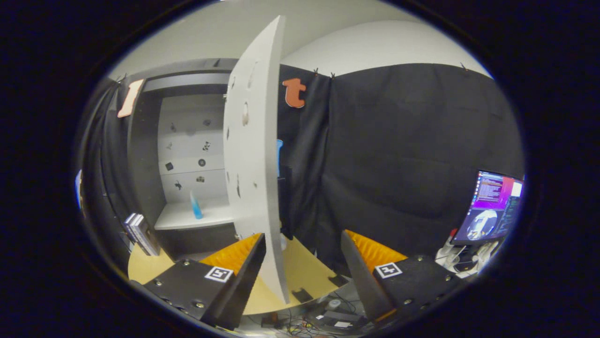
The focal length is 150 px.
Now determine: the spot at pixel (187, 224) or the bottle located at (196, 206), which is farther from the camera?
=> Of the spot at pixel (187, 224) and the bottle located at (196, 206), the one with the larger depth is the bottle located at (196, 206).
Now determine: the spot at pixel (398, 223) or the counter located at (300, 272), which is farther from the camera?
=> Of the spot at pixel (398, 223) and the counter located at (300, 272), the one with the larger depth is the spot at pixel (398, 223).
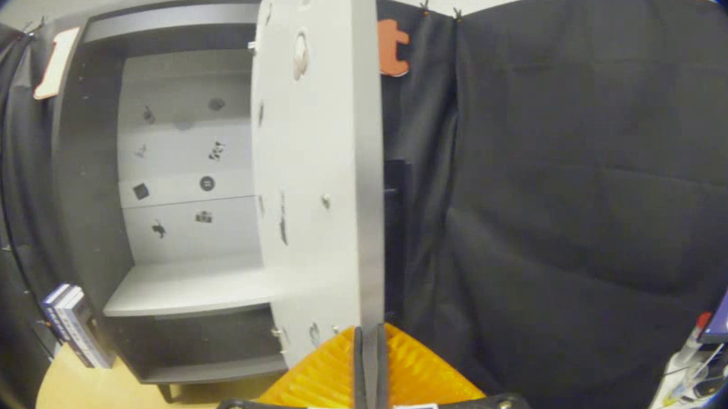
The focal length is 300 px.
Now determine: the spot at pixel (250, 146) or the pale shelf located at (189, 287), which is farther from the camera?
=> Of the spot at pixel (250, 146) and the pale shelf located at (189, 287), the one with the larger depth is the spot at pixel (250, 146).
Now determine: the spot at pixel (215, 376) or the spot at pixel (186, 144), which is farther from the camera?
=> Of the spot at pixel (215, 376) and the spot at pixel (186, 144), the one with the larger depth is the spot at pixel (186, 144).
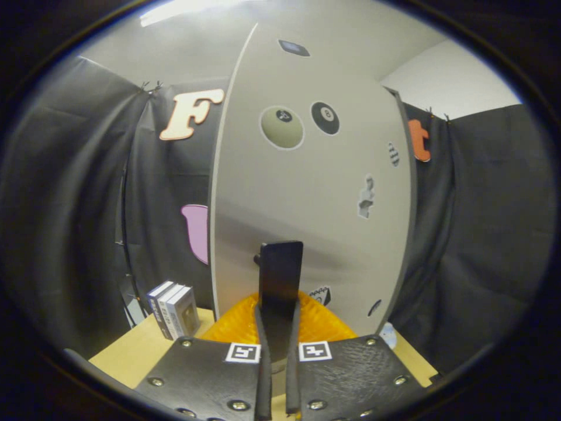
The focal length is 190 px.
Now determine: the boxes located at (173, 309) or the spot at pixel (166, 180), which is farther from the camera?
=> Of the boxes located at (173, 309) and the spot at pixel (166, 180), the one with the larger depth is the spot at pixel (166, 180).
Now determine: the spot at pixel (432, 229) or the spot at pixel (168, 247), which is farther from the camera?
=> Of the spot at pixel (432, 229) and the spot at pixel (168, 247), the one with the larger depth is the spot at pixel (432, 229).
